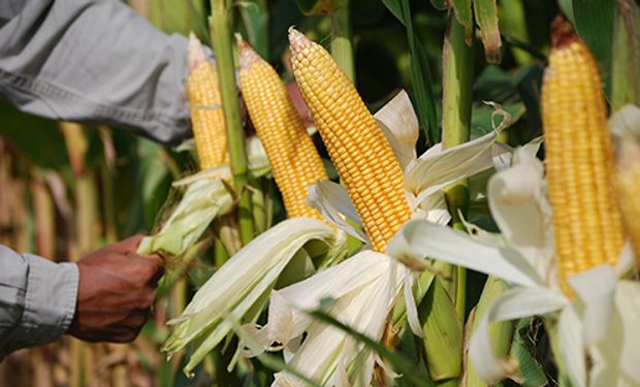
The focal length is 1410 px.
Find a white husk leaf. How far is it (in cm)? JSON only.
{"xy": [242, 286], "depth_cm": 122.0}
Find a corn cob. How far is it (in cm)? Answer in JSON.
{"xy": [579, 159], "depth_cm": 90.1}
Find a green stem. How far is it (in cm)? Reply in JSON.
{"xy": [456, 129], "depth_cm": 110.2}
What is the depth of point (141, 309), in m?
1.392
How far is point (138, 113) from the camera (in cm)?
160.7
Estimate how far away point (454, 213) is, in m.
1.119
